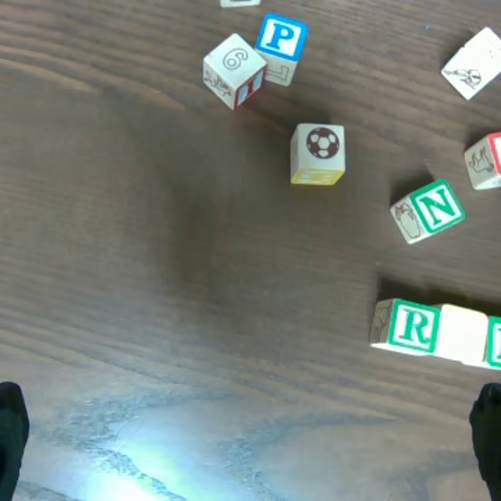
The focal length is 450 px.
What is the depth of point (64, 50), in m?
0.31
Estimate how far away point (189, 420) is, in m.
0.28
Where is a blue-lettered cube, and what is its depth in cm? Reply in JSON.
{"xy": [284, 32], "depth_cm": 29.6}
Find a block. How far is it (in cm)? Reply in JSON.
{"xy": [234, 67], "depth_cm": 28.9}
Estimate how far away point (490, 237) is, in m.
0.32
